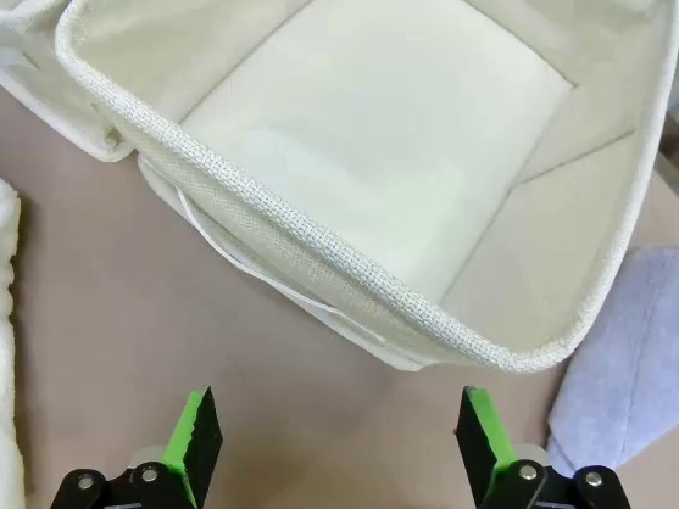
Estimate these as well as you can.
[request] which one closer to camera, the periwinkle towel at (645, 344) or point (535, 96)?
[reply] the periwinkle towel at (645, 344)
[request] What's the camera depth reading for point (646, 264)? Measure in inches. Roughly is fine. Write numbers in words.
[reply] ten inches
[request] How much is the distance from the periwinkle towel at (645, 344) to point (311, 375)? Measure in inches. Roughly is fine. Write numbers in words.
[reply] eight inches
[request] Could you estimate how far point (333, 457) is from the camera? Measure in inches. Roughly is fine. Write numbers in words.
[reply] nine inches
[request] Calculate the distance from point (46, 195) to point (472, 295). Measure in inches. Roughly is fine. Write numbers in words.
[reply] ten inches
